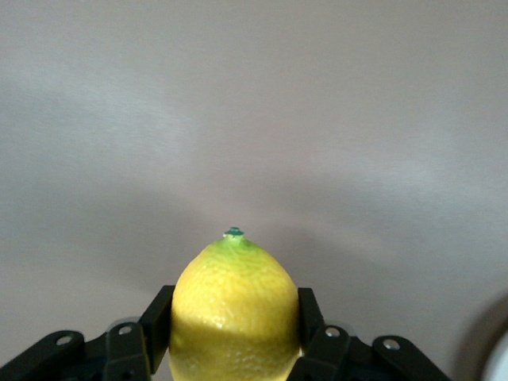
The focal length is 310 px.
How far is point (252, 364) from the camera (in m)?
0.118
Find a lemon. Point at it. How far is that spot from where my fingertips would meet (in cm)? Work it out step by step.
Where the fingertips would meet: pixel (237, 310), depth ≈ 16.4 cm
Lemon: pixel (235, 305), depth ≈ 12.0 cm
Ahead = object depth − fingertip depth = 12.0 − 16.4 = -4.4 cm
Right of the fingertips ≈ 0.2 cm
Down from the fingertips ≈ -1.9 cm
Straight-line distance = √(ahead² + right² + down²) = √((-4.4)² + 0.2² + (-1.9)²) = 4.8 cm
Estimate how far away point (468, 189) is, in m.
0.265
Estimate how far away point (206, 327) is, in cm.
11.8
